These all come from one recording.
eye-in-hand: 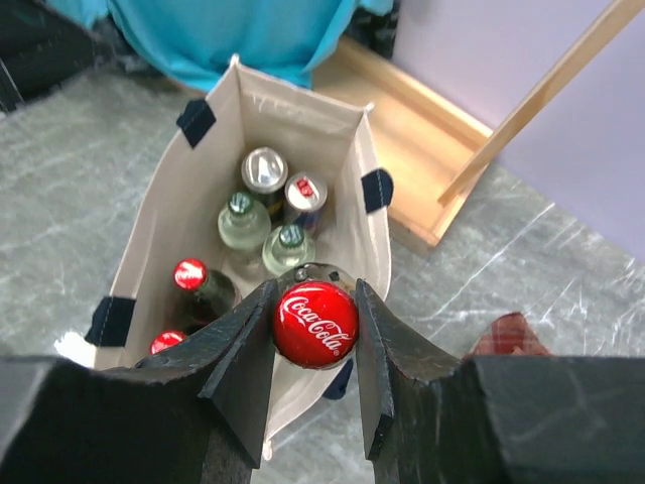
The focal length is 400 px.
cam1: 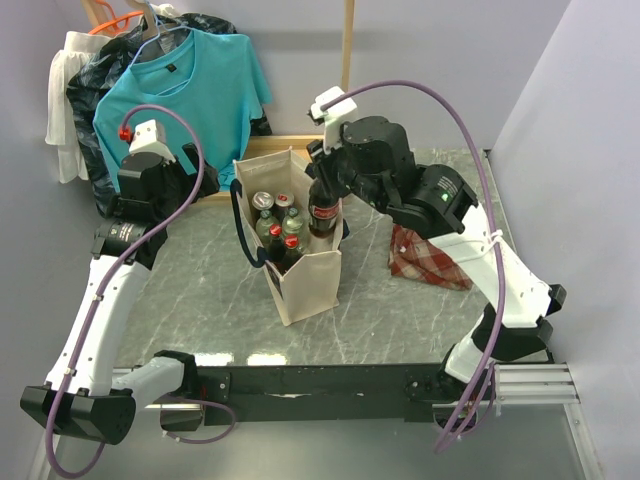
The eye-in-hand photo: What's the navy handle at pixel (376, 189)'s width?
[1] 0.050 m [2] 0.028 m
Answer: 2
